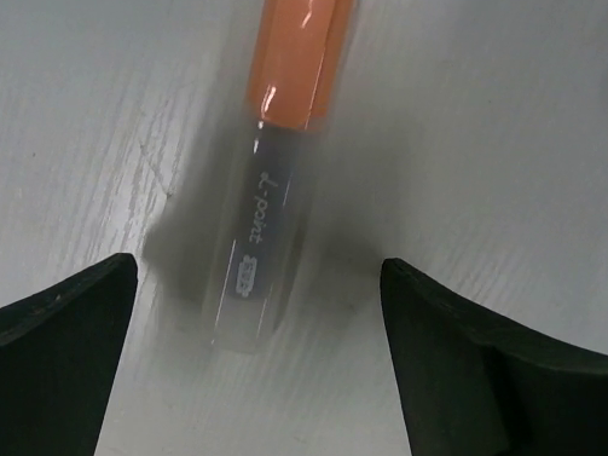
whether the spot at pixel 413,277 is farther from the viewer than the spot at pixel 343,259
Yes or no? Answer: no
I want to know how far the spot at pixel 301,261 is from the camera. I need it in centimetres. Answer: ~15.1 centimeters
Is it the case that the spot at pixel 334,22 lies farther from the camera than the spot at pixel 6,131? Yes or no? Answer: no
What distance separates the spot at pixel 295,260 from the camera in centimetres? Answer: ~15.1 centimeters
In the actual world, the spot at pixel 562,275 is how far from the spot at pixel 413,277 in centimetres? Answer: ~5.8 centimeters
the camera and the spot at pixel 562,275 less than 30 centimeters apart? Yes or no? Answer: yes
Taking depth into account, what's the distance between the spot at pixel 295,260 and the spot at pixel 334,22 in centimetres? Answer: ~7.1 centimeters
